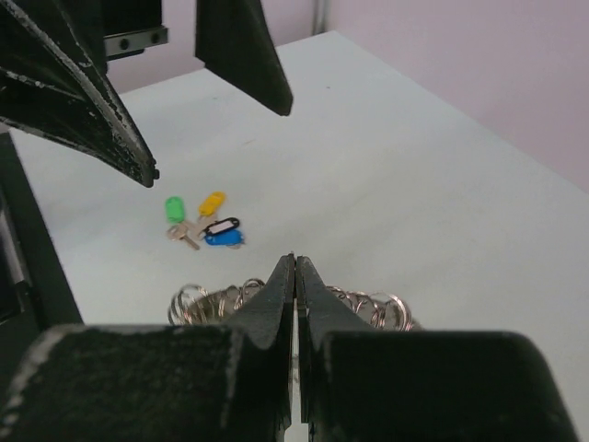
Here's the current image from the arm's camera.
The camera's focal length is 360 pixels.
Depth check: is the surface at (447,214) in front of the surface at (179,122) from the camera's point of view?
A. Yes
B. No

A

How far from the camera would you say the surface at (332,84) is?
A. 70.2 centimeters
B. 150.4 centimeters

A

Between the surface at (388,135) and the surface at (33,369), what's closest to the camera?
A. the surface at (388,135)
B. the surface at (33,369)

B

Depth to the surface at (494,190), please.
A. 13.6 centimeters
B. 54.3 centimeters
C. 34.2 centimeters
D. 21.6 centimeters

B

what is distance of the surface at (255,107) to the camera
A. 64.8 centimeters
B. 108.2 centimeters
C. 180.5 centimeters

A

